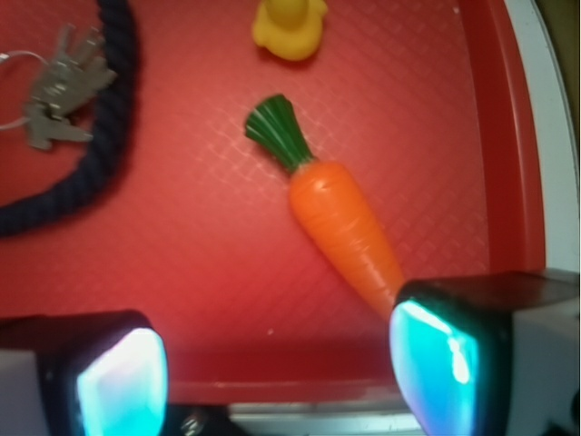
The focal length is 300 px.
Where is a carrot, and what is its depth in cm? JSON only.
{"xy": [340, 227], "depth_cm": 13.4}
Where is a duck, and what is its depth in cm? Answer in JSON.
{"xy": [290, 26], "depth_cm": 13.1}
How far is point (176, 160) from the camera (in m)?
0.150
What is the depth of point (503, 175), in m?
0.132
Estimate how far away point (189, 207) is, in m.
0.149
